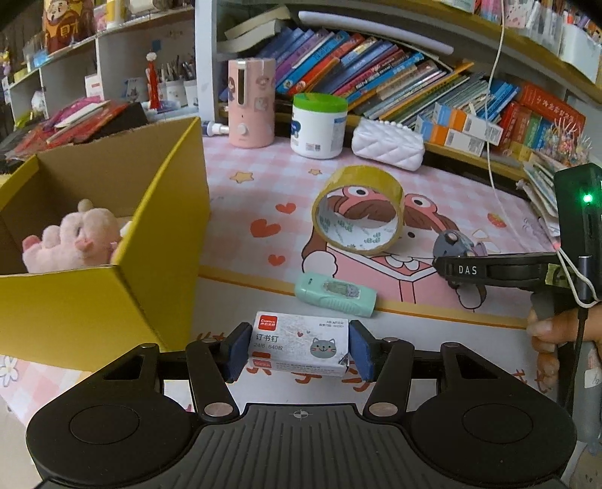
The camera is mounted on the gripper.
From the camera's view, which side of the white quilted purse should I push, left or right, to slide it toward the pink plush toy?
right
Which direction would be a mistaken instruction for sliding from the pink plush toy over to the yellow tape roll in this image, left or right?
left
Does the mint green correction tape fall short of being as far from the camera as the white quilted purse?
yes
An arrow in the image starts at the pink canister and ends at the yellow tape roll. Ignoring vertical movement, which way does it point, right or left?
right
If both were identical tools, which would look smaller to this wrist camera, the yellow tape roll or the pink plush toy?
the yellow tape roll
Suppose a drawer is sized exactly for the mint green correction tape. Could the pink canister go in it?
no
